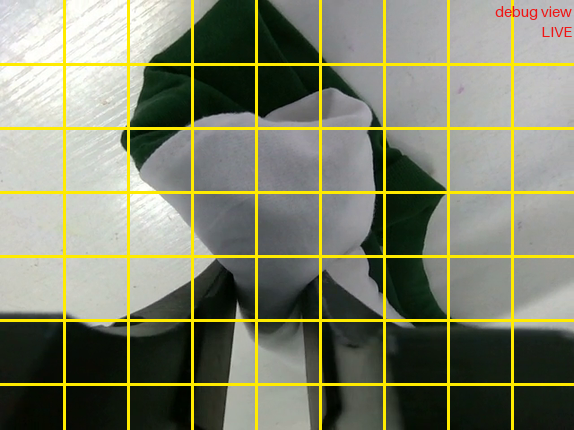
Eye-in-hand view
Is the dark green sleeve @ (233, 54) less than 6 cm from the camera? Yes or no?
No
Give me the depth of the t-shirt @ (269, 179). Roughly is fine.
Close to 10 cm.
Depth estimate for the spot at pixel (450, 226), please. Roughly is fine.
Maybe 20 cm.
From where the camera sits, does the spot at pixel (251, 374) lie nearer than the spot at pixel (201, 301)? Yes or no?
No
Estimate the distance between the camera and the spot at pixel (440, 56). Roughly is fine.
Maybe 14 cm.
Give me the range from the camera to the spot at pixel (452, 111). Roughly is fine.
Close to 16 cm.
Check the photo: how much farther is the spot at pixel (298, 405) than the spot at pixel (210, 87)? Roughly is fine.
That's about 16 cm.
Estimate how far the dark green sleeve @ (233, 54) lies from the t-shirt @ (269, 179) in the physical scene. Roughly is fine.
I'd say 5 cm.
